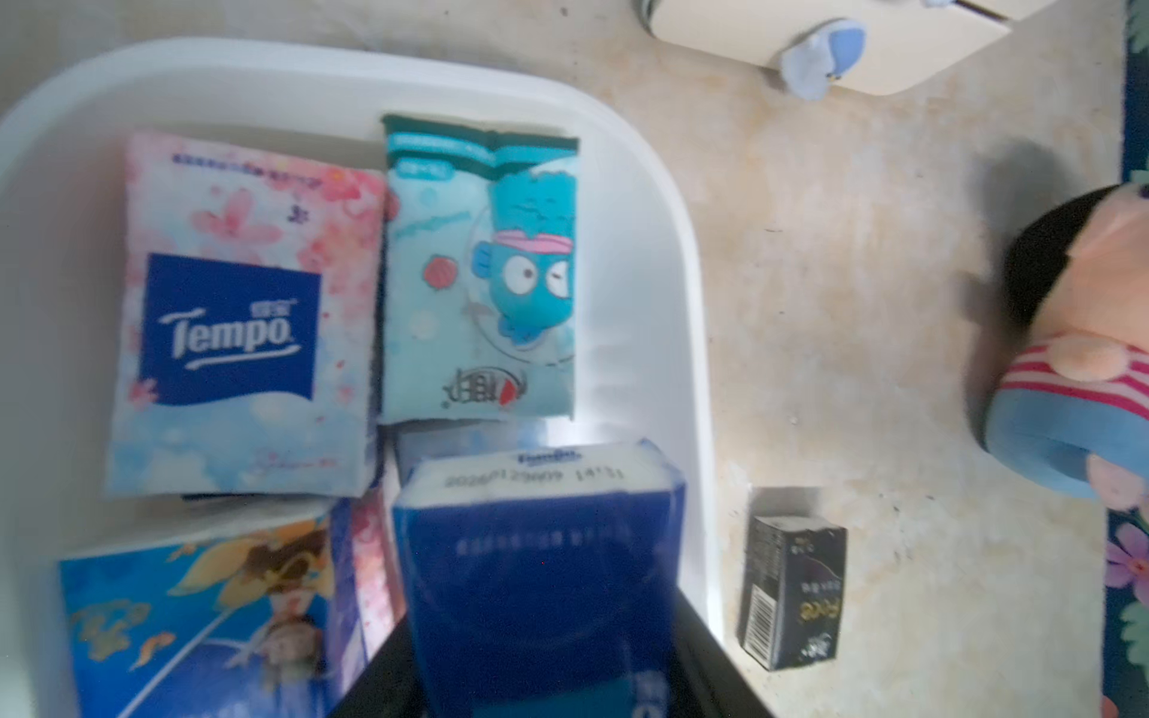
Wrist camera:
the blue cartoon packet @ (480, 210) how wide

4.9 centimetres

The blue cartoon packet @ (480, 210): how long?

7.2 centimetres

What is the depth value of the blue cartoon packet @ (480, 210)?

10.6 centimetres

